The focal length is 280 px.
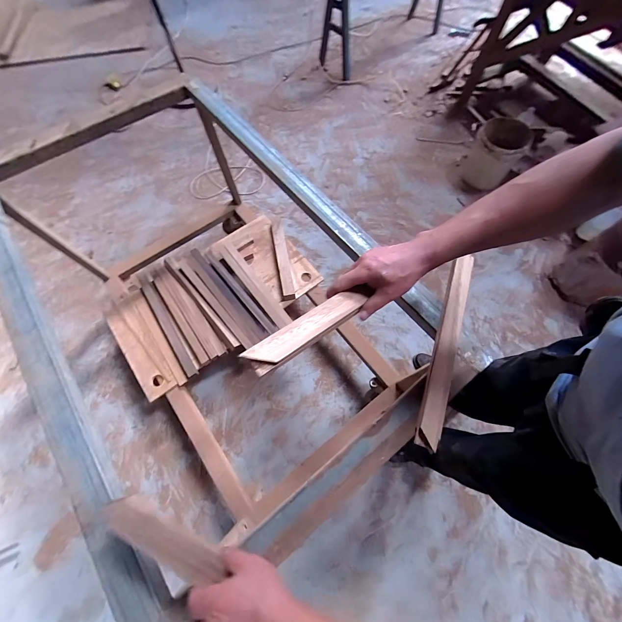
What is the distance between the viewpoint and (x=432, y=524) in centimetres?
102.2

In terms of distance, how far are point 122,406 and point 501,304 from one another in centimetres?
175.7

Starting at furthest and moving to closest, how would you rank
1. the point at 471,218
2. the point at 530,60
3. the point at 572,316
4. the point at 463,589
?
the point at 530,60 → the point at 572,316 → the point at 463,589 → the point at 471,218

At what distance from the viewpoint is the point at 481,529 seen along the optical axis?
99.9 cm

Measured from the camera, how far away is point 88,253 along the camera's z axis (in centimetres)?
145.3

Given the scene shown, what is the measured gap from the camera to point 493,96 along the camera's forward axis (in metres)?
1.833

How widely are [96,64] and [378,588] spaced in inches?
128.89

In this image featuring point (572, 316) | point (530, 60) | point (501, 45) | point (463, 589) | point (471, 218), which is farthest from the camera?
point (530, 60)

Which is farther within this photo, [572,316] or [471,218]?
[572,316]

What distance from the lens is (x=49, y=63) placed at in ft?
5.888

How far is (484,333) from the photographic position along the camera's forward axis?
50.26 inches

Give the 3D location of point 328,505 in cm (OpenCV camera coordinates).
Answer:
(2.8, 29.8, 43.1)

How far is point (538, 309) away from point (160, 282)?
5.488 feet

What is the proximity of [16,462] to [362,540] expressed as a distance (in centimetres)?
136.9

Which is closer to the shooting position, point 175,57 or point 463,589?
point 463,589

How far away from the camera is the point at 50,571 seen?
98.8 cm

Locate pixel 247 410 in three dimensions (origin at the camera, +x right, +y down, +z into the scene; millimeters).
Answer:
(-263, 413, 1159)

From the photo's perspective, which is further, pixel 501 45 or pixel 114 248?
pixel 501 45

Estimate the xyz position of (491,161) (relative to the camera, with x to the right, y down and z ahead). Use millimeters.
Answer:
(995, -827, 1546)

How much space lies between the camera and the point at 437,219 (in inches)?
60.72

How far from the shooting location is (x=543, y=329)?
4.103ft

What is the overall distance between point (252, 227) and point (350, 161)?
87.6cm

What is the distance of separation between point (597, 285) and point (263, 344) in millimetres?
1575
